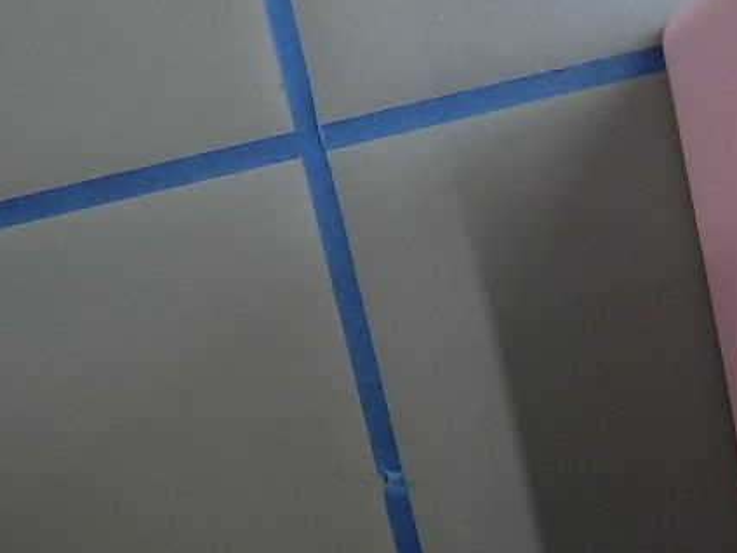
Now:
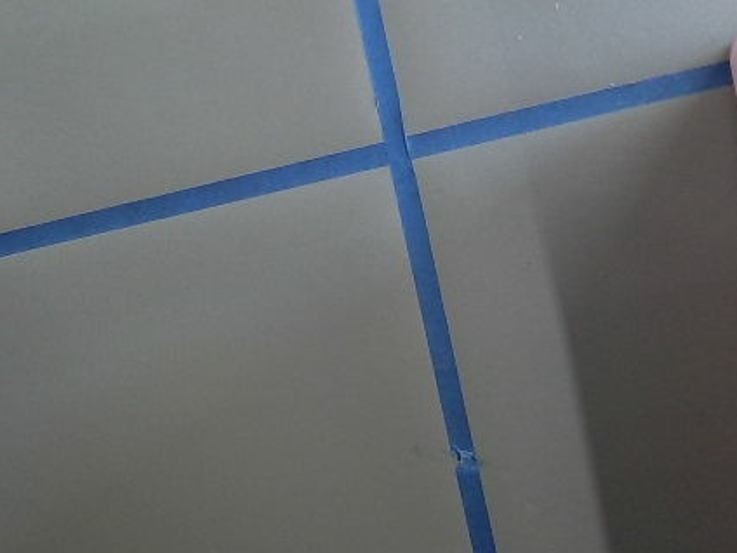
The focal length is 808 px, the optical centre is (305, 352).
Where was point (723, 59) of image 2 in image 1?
[656, 44]
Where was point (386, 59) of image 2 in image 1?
[295, 39]
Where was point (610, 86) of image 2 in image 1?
[538, 71]
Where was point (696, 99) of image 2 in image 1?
[627, 87]
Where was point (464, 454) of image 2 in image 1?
[392, 476]
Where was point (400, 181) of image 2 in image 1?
[314, 175]
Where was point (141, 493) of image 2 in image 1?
[26, 534]
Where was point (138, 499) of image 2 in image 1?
[22, 542]
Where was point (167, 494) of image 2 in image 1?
[57, 535]
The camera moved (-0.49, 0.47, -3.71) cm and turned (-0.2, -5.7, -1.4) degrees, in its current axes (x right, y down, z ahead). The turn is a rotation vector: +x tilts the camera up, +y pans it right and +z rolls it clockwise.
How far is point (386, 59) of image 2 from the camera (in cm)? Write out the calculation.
Match in image 1: (295, 39)
Lens distortion: small
With the camera's turn undone = (295, 39) rotated by (0.2, 5.7, 1.4) degrees = (383, 35)
Disparity in y = 35 - 59 = -24 px
Pixels from centre = 35 - 352 = -317 px
Depth = (focal length · move down - pixels from centre · move ahead) / disparity = (808 · 0.47 - (-317) · (-3.71)) / (-24) = (379.76 - 1176.07) / (-24) = -796.31 / (-24) = 33.2 cm
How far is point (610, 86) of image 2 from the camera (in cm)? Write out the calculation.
Match in image 1: (538, 71)
Lens distortion: small
With the camera's turn undone = (538, 71) rotated by (0.2, 5.7, 1.4) degrees = (635, 65)
Disparity in x = 635 - 610 = 25 px
Pixels from centre = 635 - 305 = 330 px
Depth = (focal length · move right - pixels from centre · move ahead) / disparity = (808 · (-0.49) - 330 · (-3.71)) / 25 = (-395.92 - (-1224.3)) / 25 = 828.38 / 25 = 33.1 cm
